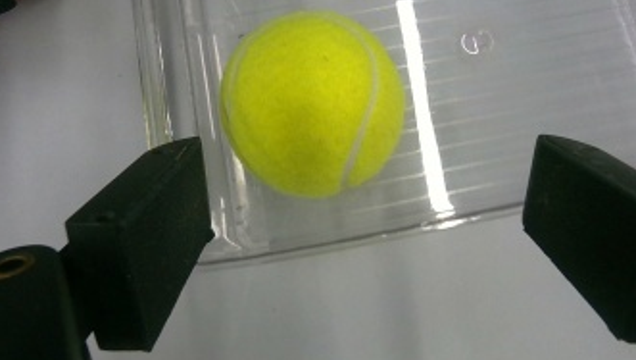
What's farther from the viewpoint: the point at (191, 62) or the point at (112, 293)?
The point at (191, 62)
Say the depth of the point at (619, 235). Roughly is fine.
Approx. 7 centimeters
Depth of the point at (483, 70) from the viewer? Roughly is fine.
Approx. 20 centimeters
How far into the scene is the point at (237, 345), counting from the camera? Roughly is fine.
Approx. 19 centimeters
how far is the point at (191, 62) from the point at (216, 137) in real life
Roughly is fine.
Approx. 4 centimeters
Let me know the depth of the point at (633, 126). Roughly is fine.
Approx. 19 centimeters
